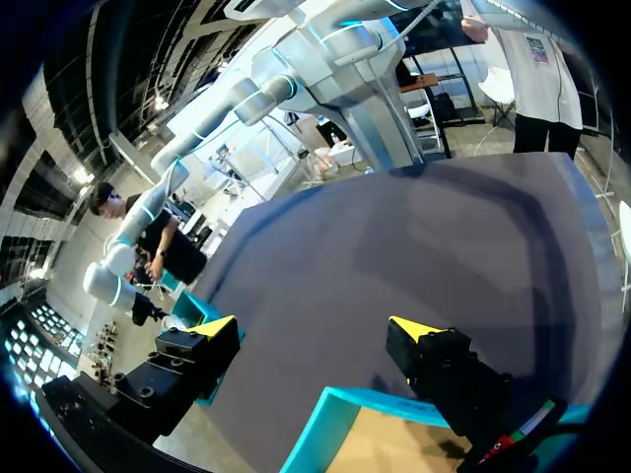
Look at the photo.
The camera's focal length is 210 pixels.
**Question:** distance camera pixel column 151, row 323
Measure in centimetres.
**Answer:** ~347.2 centimetres

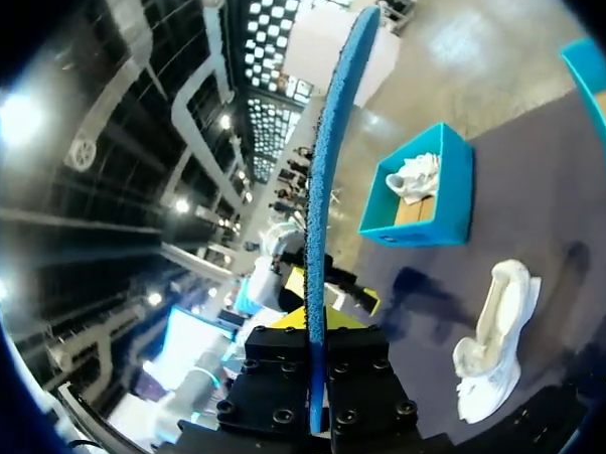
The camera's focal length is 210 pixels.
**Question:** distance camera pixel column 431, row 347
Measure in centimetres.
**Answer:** ~37.4 centimetres

